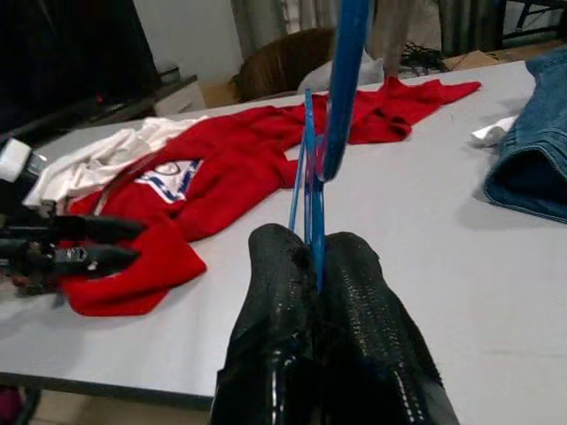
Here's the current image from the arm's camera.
* **the spot at (529, 354) range from camera (cm):** 19.5
* **the spot at (276, 116) behind the spot at (208, 255) (depth) (cm):** 25.3
* **the spot at (462, 288) depth estimate (cm):** 24.2
* **larger camera distance the spot at (190, 205) or the spot at (537, 409):** spot at (190, 205)
